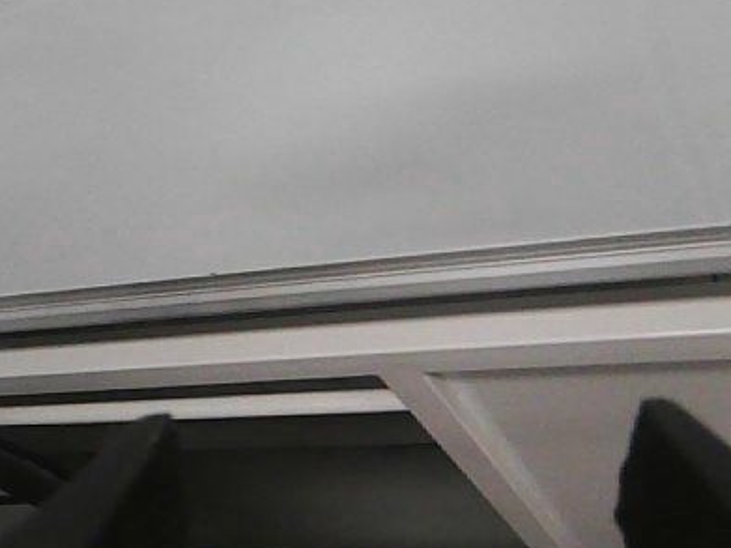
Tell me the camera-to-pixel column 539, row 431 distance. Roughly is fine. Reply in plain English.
Pixel column 539, row 431 lies at roughly 410 mm from the camera.
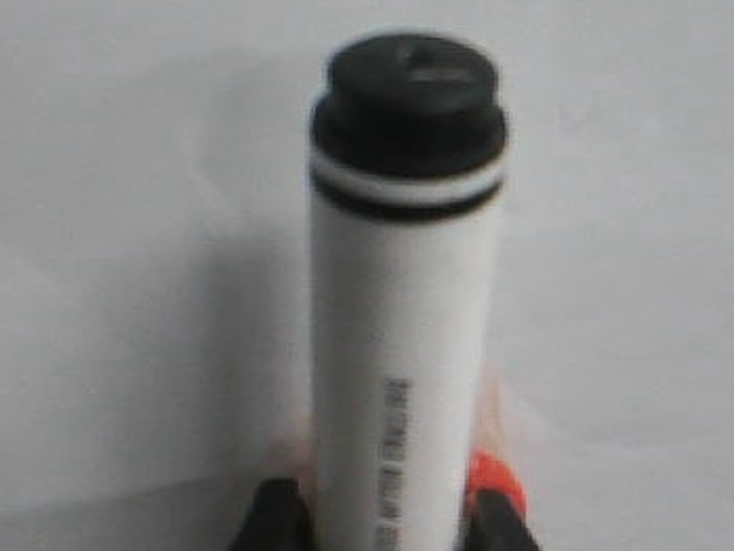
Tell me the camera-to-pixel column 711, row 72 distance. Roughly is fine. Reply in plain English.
Pixel column 711, row 72 lies at roughly 125 mm from the camera.
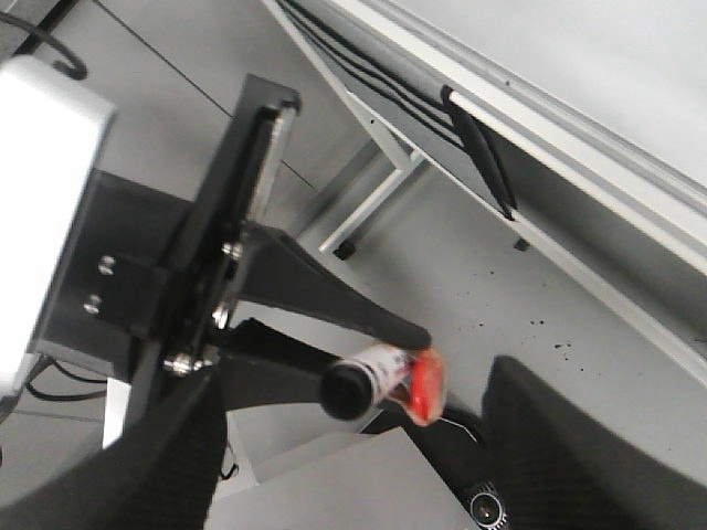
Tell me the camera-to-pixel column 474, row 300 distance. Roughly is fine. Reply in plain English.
Pixel column 474, row 300 lies at roughly 1191 mm from the camera.
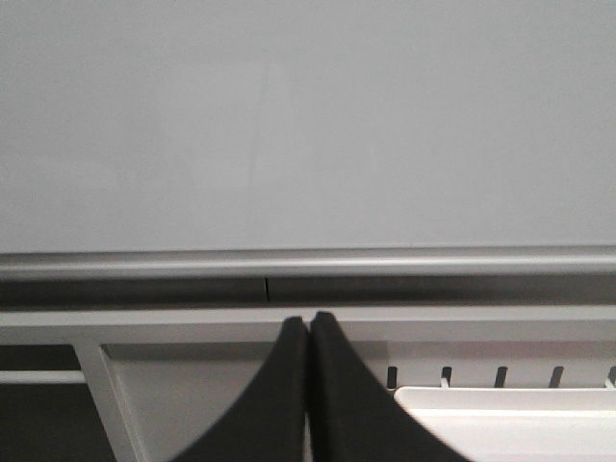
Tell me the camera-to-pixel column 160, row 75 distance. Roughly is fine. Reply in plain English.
Pixel column 160, row 75 lies at roughly 251 mm from the camera.
